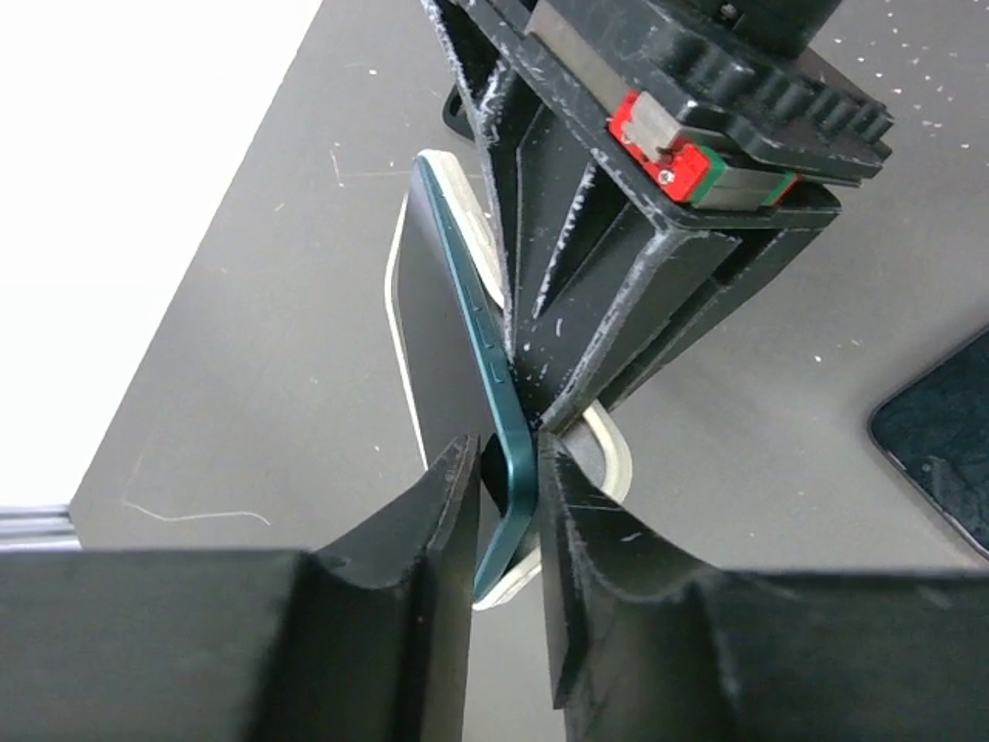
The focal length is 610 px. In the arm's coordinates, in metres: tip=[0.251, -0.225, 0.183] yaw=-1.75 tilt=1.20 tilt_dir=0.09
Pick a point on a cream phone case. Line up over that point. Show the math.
Cream phone case: pixel (614, 452)
Where the gripper would land: (709, 483)
Offset right in the picture ≈ 0.026 m (as if seen from straight overhead; perspective puts the point's pixel left of the landing spot)
Offset up in the picture ≈ -0.001 m
Picture right, in the arm's axes = (cos(yaw), sin(yaw)) = (cos(-1.75), sin(-1.75)) = (-0.178, -0.984)
Picture up, in the arm's axes = (-sin(yaw), cos(yaw)) = (0.984, -0.178)
Move = offset right × picture right + offset up × picture up = 0.026 × (-0.178, -0.984) + (-0.001) × (0.984, -0.178) = (-0.006, -0.025) m
Goal = tip + move = (0.251, -0.225) + (-0.006, -0.025) = (0.245, -0.250) m
Distance to move = √((-0.006)² + (-0.025)²) = 0.026 m
Already lined up (within 0.02 m)? 0.026 ≥ 0.02, so no
